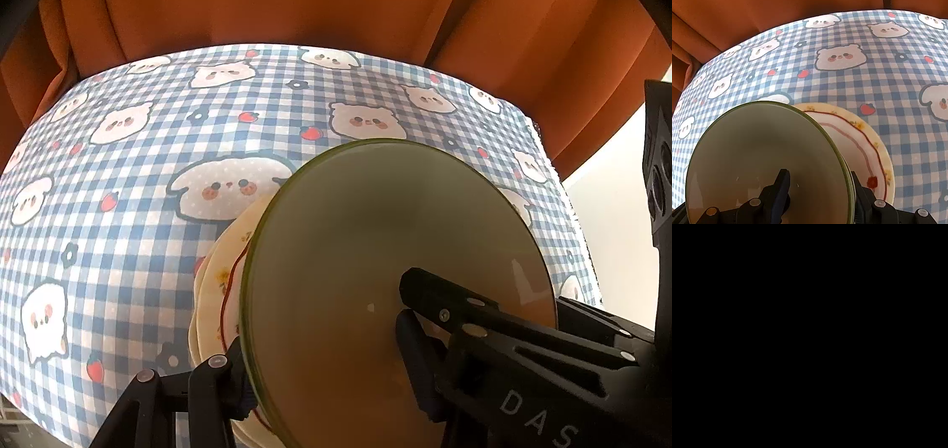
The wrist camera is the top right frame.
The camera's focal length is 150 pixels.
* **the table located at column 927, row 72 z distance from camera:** 21 centimetres
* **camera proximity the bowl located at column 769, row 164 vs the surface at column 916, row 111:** The bowl located at column 769, row 164
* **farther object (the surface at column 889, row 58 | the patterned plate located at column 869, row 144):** The surface at column 889, row 58
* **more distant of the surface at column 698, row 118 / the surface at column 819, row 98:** The surface at column 698, row 118
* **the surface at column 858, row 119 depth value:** 16 centimetres
